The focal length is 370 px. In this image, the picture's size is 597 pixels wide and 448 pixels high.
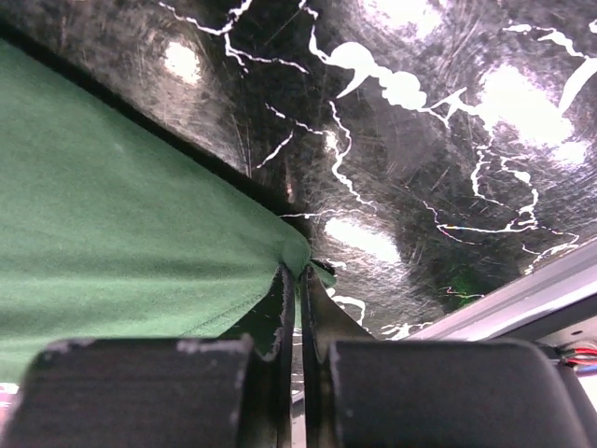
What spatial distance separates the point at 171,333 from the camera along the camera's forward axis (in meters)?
0.184

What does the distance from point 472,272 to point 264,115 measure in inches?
4.81

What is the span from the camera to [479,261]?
16.0 cm

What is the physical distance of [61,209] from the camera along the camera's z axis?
0.370 ft

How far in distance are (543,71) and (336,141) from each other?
0.182 ft

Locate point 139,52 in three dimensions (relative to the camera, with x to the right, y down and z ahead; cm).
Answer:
(-3.7, -3.9, 8.1)

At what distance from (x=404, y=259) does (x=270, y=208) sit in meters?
0.064

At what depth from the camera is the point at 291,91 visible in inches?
3.60

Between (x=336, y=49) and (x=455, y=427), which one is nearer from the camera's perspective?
(x=455, y=427)

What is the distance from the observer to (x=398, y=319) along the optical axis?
0.198 m

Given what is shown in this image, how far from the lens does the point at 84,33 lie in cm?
7.7

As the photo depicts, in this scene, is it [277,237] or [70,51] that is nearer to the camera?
[70,51]

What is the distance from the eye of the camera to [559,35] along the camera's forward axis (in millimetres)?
86

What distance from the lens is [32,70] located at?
8.1cm

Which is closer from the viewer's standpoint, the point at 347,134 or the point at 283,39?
the point at 283,39

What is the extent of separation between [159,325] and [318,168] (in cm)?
11.9

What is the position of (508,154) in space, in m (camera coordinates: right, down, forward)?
(0.065, -0.023, 0.113)

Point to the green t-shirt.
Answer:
(121, 196)
